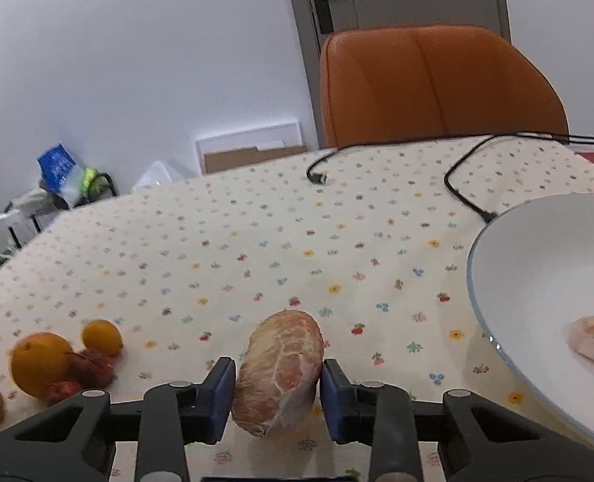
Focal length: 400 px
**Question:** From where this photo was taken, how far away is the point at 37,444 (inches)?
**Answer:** About 2.2 inches.

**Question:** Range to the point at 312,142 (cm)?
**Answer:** About 164.6 centimetres.

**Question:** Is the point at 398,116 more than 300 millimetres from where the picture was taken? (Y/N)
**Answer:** Y.

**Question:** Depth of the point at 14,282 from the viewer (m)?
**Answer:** About 0.347 metres.

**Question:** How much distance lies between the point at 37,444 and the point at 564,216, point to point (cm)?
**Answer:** About 27.5 centimetres.

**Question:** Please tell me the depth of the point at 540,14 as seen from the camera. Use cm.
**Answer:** About 106.2 centimetres.

